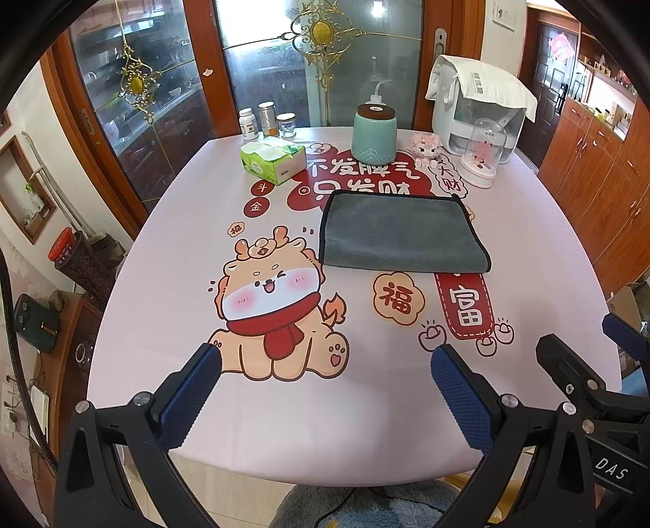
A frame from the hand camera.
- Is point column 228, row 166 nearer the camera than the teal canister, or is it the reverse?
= teal canister
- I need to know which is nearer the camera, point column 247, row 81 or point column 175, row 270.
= point column 175, row 270
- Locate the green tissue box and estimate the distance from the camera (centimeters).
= column 272, row 161, 48.8 cm
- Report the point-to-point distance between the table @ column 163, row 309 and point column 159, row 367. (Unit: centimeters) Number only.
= 10.7
